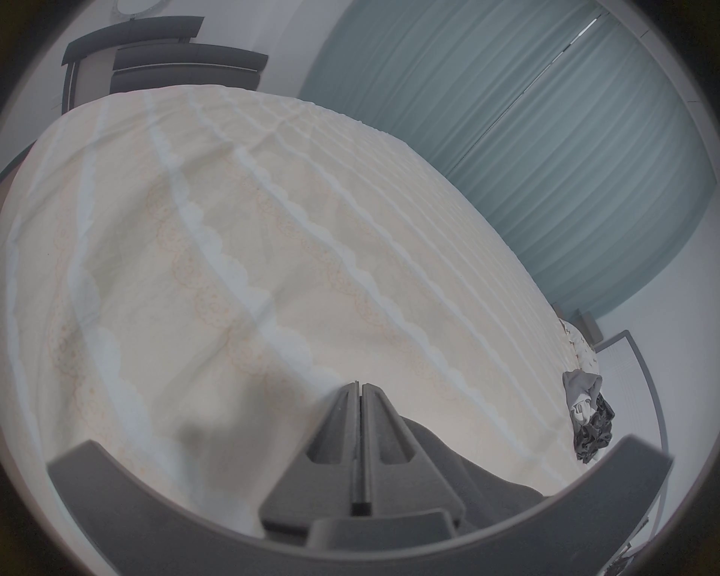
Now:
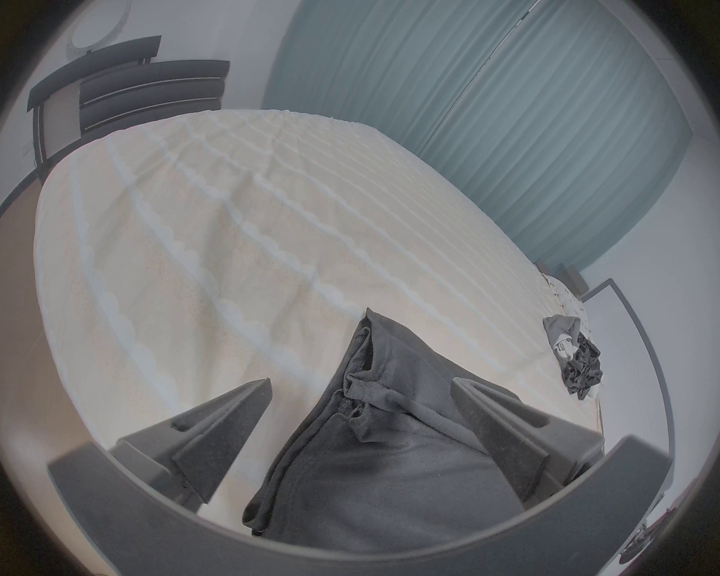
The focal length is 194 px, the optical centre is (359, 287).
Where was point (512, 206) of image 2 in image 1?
[536, 243]
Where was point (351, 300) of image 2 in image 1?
[328, 365]
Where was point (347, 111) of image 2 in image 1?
[378, 122]
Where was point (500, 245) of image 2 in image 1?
[524, 284]
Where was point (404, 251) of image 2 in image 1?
[428, 282]
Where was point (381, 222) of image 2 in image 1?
[400, 237]
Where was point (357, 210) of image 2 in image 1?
[369, 214]
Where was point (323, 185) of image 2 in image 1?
[329, 175]
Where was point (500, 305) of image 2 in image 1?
[530, 362]
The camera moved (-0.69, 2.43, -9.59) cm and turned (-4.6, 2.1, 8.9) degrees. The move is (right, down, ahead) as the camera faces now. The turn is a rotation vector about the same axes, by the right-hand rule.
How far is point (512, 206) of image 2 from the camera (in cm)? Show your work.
Same point in image 1: (536, 243)
Lens distortion: too large to triangulate
Depth: about 119.0 cm
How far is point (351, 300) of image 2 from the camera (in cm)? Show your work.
Same point in image 1: (328, 365)
Lens distortion: small
Without the rotation = (328, 365) rotated by (4.6, -2.1, -8.9) degrees = (333, 352)
Disparity in y = 352 - 300 = 52 px
Pixels from centre = 352 - 287 = 65 px
Depth = (focal length * move down - pixels from centre * move ahead) / disparity = (194 * 2.43 - 65 * (-9.59)) / 52 = (471.42 - (-623.35)) / 52 = 1094.77 / 52 = 21.1 cm
